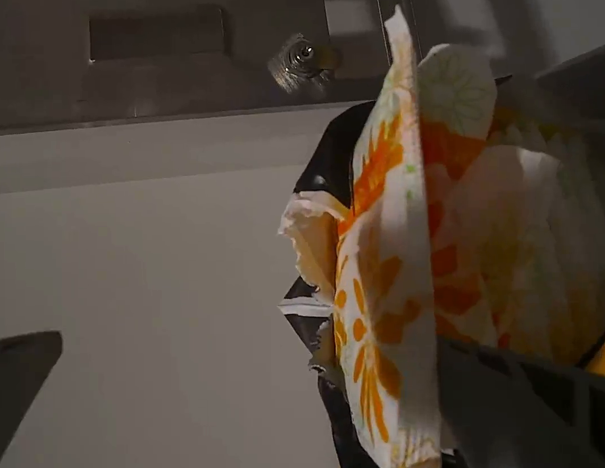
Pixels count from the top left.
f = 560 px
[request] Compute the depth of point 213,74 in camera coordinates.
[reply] Its depth is about 32.0 centimeters.
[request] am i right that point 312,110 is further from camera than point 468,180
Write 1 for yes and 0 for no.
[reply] 1
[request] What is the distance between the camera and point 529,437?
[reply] Point 529,437 sits about 8.3 centimeters away.
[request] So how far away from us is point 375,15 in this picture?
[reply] I'd estimate 36.9 centimeters.
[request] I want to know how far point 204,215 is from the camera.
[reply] Around 66.5 centimeters.
